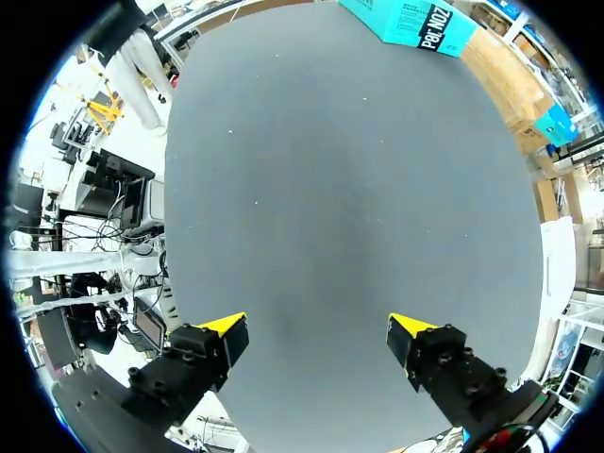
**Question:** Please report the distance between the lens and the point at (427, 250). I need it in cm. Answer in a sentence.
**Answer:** The camera is 21.9cm from the point at (427, 250).

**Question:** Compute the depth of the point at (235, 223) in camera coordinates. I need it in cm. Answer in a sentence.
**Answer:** I'd say 23.2cm.

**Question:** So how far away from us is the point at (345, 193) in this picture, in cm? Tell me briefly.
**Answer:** Approximately 22.8cm.

